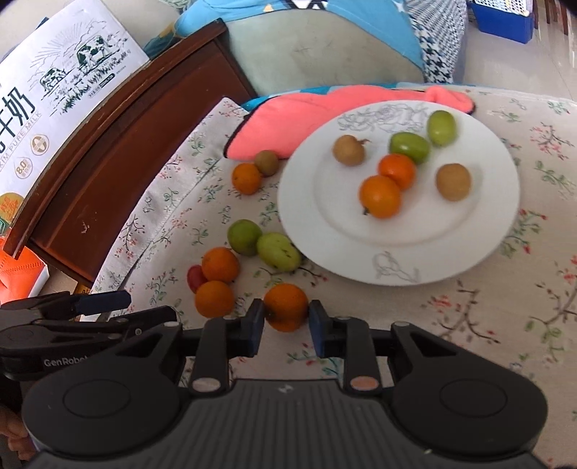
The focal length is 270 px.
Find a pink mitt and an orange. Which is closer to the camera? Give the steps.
Pink mitt: at (285, 119), depth ~ 29.2 cm
Orange: at (379, 192), depth ~ 17.0 cm
Depths: 17.0 < 29.2
Closer to the camera: orange
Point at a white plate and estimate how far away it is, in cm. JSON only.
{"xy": [437, 238], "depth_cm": 15.7}
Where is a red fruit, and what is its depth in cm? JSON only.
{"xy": [195, 277], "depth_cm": 22.8}
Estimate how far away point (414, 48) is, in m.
0.260
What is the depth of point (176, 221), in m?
0.328
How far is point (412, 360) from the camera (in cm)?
6.3
